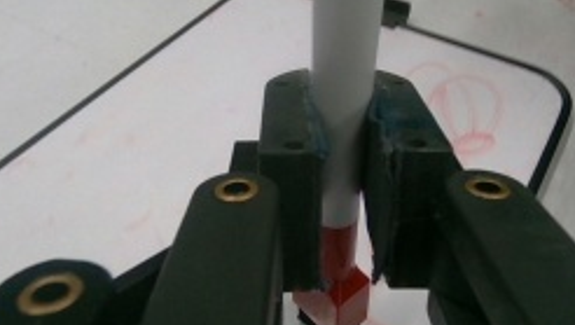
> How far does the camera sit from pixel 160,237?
0.158 metres
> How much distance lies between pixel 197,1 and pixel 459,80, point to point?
0.135 metres
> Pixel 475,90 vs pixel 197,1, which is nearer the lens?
Pixel 475,90
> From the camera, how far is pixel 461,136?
0.177 metres
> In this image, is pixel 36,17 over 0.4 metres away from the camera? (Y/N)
N
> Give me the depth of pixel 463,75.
0.199 metres
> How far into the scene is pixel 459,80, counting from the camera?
0.197 metres
